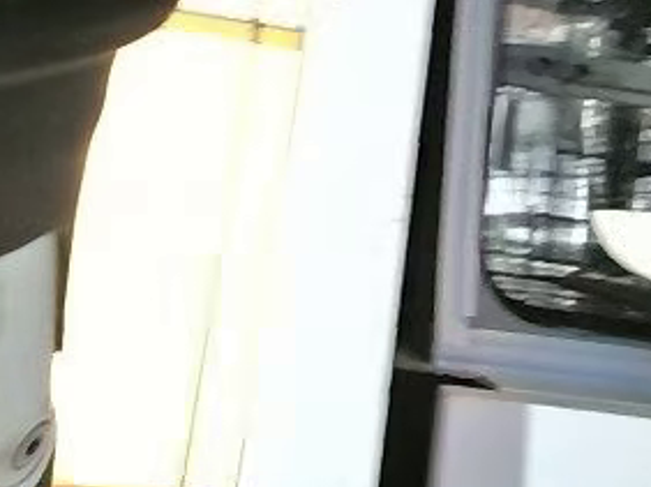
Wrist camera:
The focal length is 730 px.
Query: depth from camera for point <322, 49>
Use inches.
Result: About 10.3 in.
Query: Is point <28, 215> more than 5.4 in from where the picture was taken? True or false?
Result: False.
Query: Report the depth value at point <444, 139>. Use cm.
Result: Roughly 31.7 cm from the viewpoint.
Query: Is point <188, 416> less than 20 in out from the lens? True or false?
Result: False.
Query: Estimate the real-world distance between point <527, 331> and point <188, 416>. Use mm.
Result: Just about 754 mm.
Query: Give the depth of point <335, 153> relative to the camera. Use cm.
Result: About 26.0 cm.
